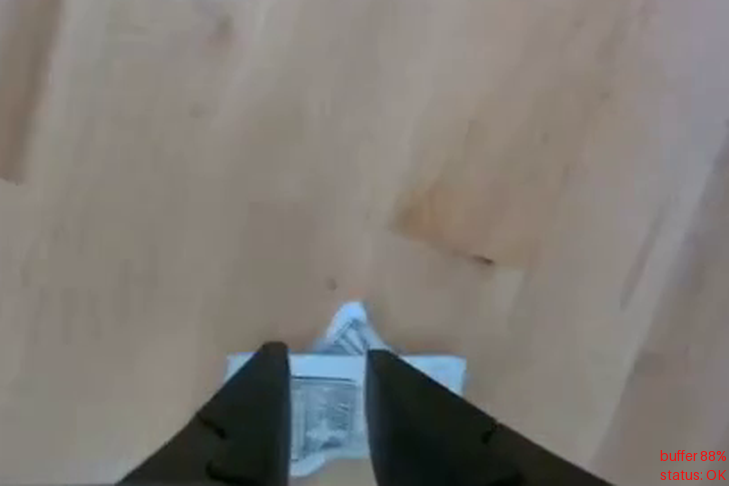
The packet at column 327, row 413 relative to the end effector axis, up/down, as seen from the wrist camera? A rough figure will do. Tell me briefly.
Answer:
I'd say 3 cm down.
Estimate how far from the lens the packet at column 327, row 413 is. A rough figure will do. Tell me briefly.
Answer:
That's 15 cm.
